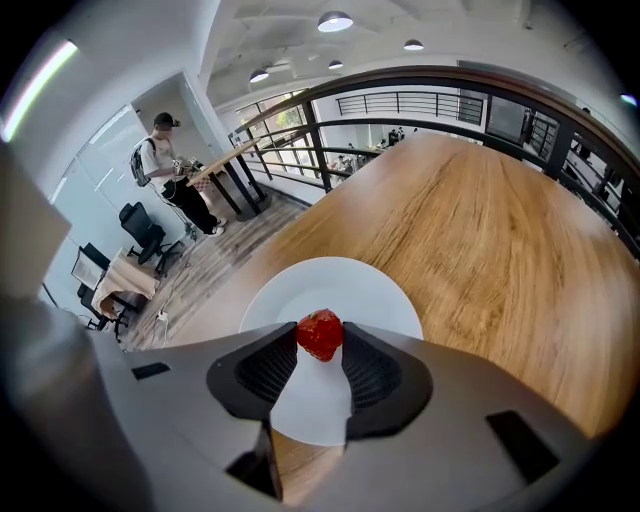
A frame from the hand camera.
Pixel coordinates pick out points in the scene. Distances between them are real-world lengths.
Pixel (391, 295) to pixel (180, 266), how far? Roughly is fine. distance from pixel (391, 295) to pixel (180, 266) is roughly 215 cm
What depth would a depth sensor at the camera report for pixel (231, 190)? Roughly is fine. The camera sees pixel (231, 190) at a depth of 213 cm.
Is pixel (391, 295) or pixel (310, 276) the nearer one? Between pixel (391, 295) and pixel (310, 276), the one that comes first in depth is pixel (391, 295).
how far away is pixel (274, 293) from the camera in this shot
Roughly is fine. Pixel (274, 293) has a depth from the camera of 14 cm.
Would you say pixel (457, 257) or pixel (180, 266) is farther from the camera? Between pixel (457, 257) and pixel (180, 266), the object deeper in the scene is pixel (180, 266).
